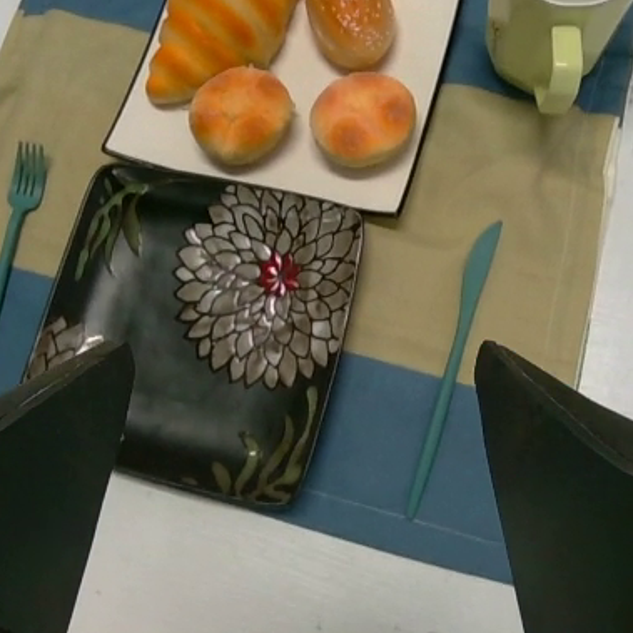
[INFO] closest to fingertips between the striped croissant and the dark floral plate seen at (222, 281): the dark floral plate
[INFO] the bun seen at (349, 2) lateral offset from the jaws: 1.7 centimetres to the right
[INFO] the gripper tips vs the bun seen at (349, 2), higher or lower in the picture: lower
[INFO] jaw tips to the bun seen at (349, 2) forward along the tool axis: 32.5 centimetres
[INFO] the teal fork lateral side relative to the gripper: left
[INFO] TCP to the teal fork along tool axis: 28.4 centimetres
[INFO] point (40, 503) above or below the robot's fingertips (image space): below
